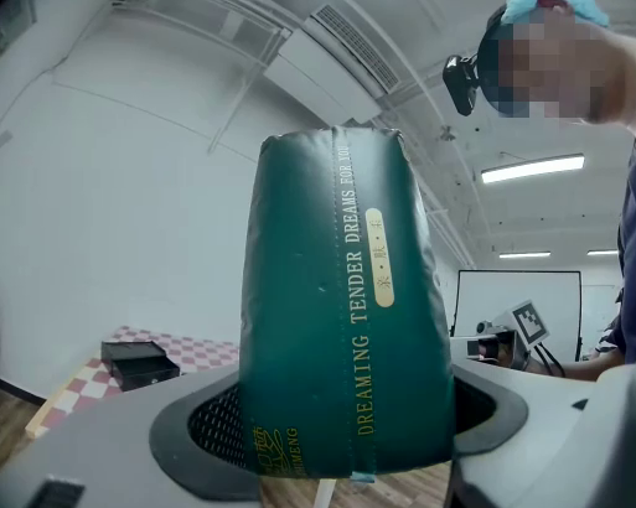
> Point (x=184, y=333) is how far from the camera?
3.5 ft
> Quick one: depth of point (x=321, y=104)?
5.0 ft
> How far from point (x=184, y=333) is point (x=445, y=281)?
15.6 ft
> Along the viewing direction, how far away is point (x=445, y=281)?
12.3 ft
